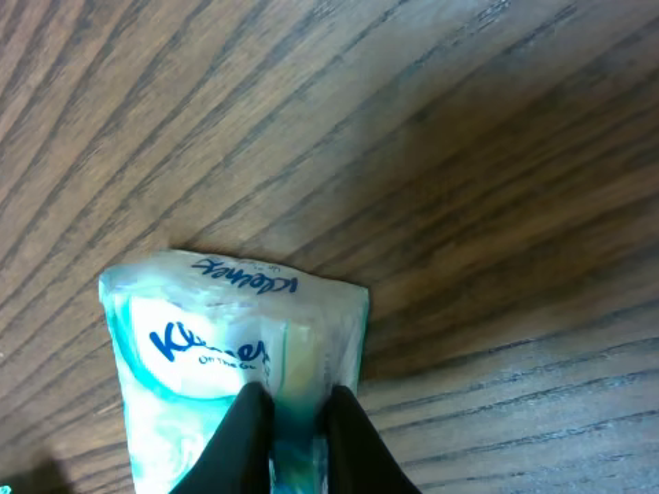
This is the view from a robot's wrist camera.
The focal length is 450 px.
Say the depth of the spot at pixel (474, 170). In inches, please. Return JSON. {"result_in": 3.3}
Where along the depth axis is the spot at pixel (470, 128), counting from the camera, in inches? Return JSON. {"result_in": 3.2}
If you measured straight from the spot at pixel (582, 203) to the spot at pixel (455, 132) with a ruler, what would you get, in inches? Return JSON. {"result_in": 1.0}
